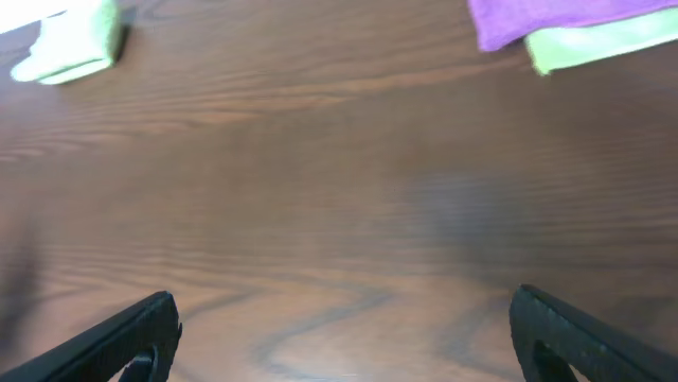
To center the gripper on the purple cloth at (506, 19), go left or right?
right
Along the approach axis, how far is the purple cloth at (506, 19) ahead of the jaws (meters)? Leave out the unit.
0.250
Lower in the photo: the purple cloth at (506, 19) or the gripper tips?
the gripper tips
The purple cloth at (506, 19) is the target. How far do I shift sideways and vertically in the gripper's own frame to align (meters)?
0.142 right, 0.082 up
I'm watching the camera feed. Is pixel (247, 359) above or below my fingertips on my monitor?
below
